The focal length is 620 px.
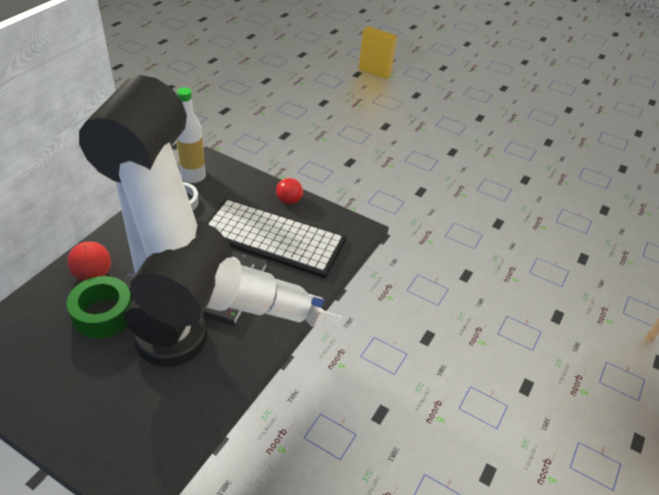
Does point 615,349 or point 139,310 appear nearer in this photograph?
point 139,310

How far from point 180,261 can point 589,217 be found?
6.838 feet

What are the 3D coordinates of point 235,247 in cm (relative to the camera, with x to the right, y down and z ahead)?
(-20.5, -0.1, 133.6)

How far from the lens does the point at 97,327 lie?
3.692 feet

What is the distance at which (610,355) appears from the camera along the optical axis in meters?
1.994

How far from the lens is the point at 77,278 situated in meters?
1.214

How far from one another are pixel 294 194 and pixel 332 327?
68.9 cm

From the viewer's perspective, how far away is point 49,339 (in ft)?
3.734

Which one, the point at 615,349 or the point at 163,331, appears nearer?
the point at 163,331

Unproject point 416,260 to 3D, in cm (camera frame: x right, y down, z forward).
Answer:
(31.5, 4.7, 223.6)

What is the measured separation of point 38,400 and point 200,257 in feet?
1.577

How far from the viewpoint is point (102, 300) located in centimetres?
121.3

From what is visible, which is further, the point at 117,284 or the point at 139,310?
the point at 117,284

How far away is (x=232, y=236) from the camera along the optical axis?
4.408 ft

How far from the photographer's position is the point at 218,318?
3.903ft

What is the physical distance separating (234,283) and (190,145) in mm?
663

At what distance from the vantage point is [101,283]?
1.182 m
